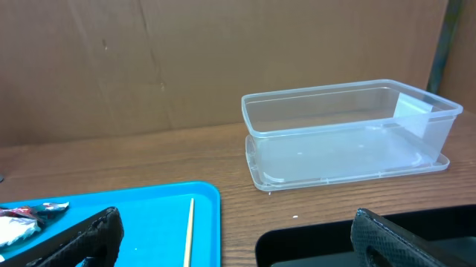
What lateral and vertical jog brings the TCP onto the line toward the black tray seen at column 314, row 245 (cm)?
Right: 8.7 centimetres and down: 15.4 centimetres
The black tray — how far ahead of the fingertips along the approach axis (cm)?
~11.9 centimetres
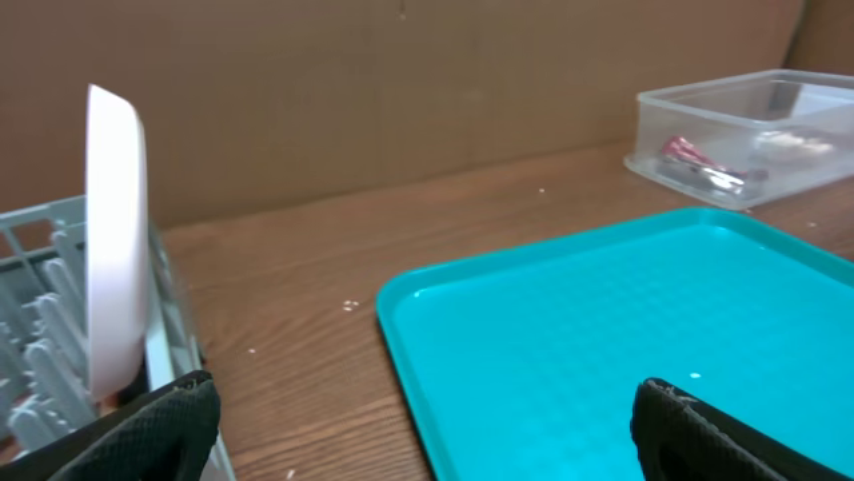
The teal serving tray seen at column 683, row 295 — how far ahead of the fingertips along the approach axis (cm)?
~25.0 centimetres
